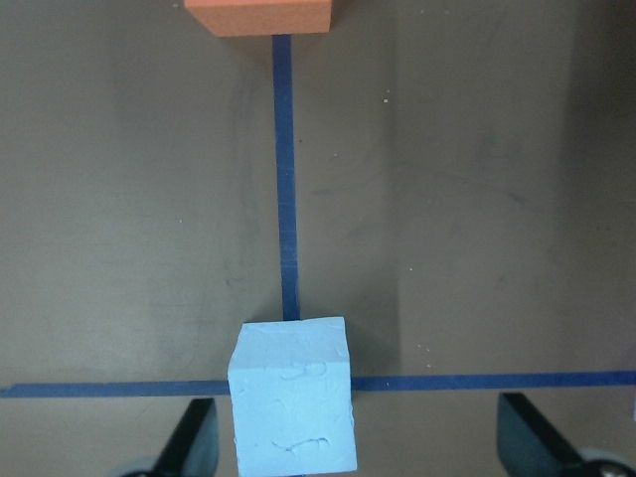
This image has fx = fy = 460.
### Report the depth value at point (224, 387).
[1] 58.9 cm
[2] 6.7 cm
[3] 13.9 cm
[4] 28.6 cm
4

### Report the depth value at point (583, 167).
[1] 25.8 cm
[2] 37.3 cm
1

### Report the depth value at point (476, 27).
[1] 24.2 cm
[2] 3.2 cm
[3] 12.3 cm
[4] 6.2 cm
1

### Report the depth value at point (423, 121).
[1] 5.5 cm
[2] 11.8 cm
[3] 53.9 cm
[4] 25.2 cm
4

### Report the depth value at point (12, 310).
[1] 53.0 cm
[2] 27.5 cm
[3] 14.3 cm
2

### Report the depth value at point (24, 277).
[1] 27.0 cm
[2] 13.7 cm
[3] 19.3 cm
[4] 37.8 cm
1

